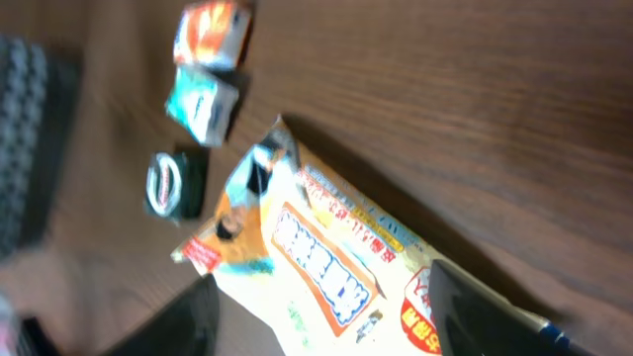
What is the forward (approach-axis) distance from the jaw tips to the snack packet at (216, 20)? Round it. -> Roughly 24 cm.
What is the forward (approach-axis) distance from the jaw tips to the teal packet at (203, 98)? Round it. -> Roughly 21 cm.
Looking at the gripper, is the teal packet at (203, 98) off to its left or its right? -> Left.
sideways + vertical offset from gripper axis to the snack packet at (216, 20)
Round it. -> Left 9 cm, up 8 cm.
